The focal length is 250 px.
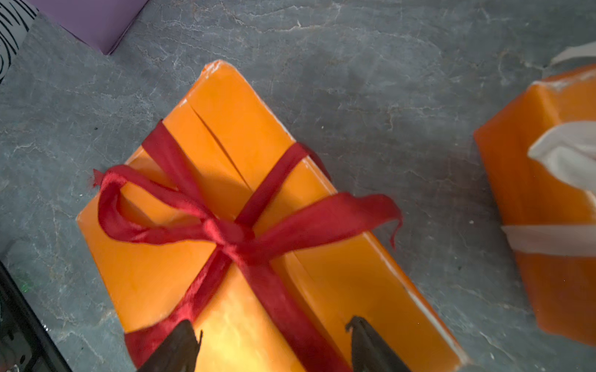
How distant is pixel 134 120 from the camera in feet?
0.929

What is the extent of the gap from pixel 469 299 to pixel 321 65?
0.721ft

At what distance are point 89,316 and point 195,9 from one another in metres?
0.360

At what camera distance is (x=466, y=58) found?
22.2 cm

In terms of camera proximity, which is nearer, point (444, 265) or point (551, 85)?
point (551, 85)

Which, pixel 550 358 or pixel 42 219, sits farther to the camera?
pixel 42 219

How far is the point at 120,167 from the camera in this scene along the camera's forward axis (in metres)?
0.136

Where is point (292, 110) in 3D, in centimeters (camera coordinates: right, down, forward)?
(-0.7, -6.9, 24.5)

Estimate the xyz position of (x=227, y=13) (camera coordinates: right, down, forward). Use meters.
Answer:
(-0.081, -0.183, 0.276)

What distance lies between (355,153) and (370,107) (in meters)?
0.041

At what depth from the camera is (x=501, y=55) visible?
21.7cm

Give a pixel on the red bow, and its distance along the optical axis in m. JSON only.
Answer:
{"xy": [226, 232], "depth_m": 0.114}

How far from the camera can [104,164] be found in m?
0.284

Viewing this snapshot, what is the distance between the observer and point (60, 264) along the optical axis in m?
0.277

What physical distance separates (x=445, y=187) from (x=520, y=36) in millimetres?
125

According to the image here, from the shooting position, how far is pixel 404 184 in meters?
0.217

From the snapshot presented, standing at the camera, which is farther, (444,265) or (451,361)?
(444,265)

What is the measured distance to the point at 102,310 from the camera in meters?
0.257
